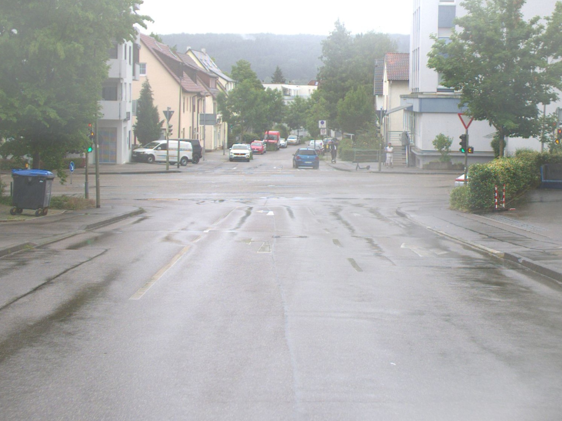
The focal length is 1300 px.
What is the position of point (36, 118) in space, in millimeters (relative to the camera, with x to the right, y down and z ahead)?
(-7891, -2951, 42232)

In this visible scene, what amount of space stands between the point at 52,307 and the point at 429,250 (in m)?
11.6

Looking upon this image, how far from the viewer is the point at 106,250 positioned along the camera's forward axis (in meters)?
23.3

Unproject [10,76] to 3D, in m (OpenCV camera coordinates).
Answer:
(-9.19, -4.53, 44.36)

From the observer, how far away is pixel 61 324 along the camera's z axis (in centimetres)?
1276

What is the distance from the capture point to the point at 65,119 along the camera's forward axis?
1676 inches

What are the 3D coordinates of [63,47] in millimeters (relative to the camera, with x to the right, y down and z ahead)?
(-6729, -5032, 40458)

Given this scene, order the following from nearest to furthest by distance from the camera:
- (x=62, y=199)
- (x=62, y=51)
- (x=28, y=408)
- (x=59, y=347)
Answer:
(x=28, y=408) → (x=59, y=347) → (x=62, y=51) → (x=62, y=199)

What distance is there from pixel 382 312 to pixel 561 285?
434cm

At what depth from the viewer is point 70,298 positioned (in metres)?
15.4

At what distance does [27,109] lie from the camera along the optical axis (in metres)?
41.0

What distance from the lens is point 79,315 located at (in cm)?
1371

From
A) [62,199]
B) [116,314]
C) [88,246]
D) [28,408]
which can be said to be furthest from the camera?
[62,199]

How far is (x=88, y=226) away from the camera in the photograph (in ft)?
104

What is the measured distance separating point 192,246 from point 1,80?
73.7 ft

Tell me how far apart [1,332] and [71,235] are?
53.9 feet

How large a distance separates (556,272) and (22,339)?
10885mm

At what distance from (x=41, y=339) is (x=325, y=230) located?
19499 mm

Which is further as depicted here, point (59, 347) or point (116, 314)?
point (116, 314)

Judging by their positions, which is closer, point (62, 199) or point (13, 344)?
point (13, 344)

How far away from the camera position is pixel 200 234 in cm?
2885

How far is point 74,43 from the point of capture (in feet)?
134

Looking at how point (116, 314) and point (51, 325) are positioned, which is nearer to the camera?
point (51, 325)
